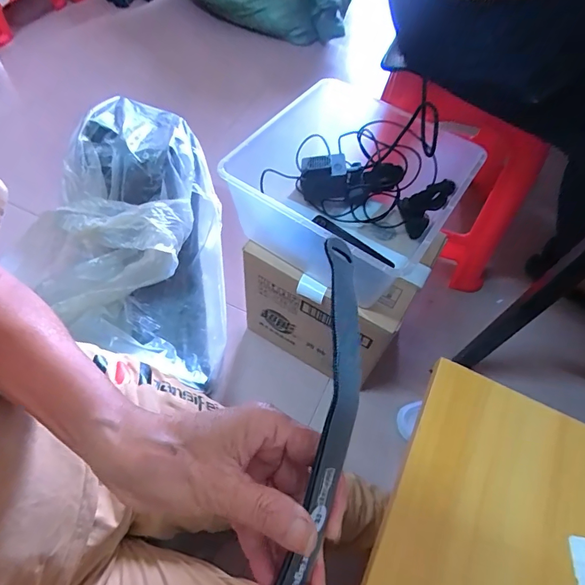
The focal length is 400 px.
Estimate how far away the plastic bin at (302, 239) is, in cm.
64.7
